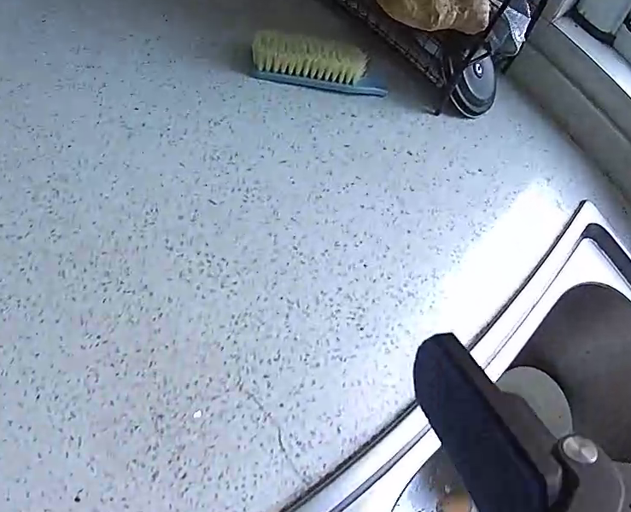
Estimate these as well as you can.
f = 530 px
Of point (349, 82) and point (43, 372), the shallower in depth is point (43, 372).
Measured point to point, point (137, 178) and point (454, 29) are 275 mm apart.
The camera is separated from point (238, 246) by 307 mm.
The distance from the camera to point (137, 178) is 306 mm.
